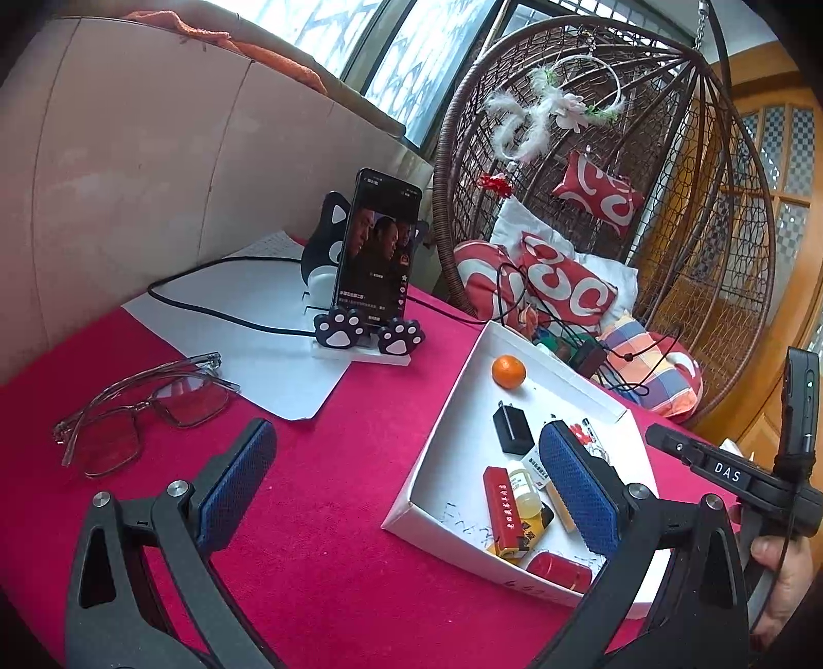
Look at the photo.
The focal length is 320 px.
In the real world, how wide is the orange?
Answer:
About 4.0 centimeters.
